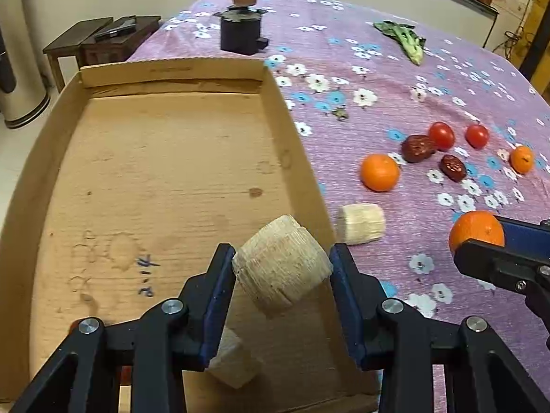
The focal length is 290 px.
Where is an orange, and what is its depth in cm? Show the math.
Pixel: (380, 172)
Endpoints: (379, 153), (379, 191)
Size in the image = 191 - 153 = 38 px
Real size: about 3.2 cm
Depth = focal length * real size / size in the image = 290 * 3.2 / 38 = 24.4 cm
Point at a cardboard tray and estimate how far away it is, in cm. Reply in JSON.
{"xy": [151, 163], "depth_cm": 21.5}
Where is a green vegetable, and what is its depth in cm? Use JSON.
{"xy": [404, 34], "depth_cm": 50.5}
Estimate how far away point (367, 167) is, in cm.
23.2
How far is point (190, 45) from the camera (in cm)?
35.0
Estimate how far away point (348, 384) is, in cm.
13.0
